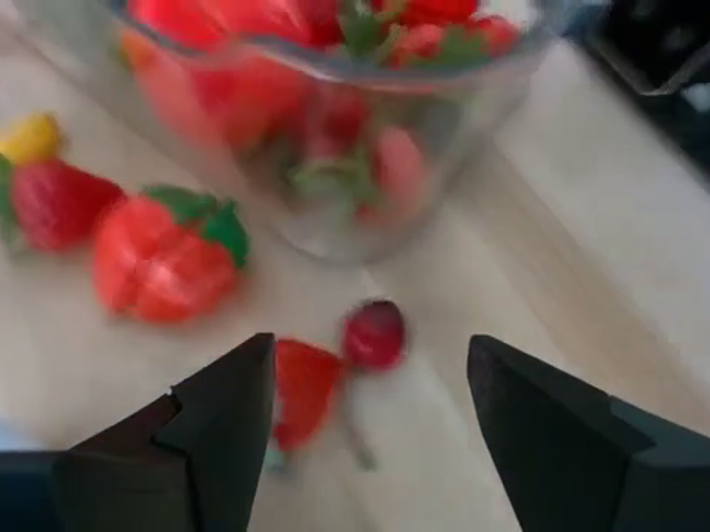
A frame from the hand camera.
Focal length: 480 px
I'd like the distance from the camera to the point at 277,280. Report lengths in meters. Tell me briefly. Roughly 0.169 m.
distance from the point at 209,154 to the point at 172,353, in meters? Tell me briefly. Estimated: 0.076 m.
Depth estimate for the point at 432,116, please. Report lengths in meters. Tell me briefly. Looks like 0.162 m.
Please determine whether the point at 209,154 is closer to the camera than the point at 172,353. No.
What's the camera depth reading for the point at 224,337, in meters? Tell me briefly. 0.160 m, roughly.
Work out how far the point at 157,96 is from the camera's viewpoint. Report lengths in meters. Tell me briefly. Around 0.156 m.
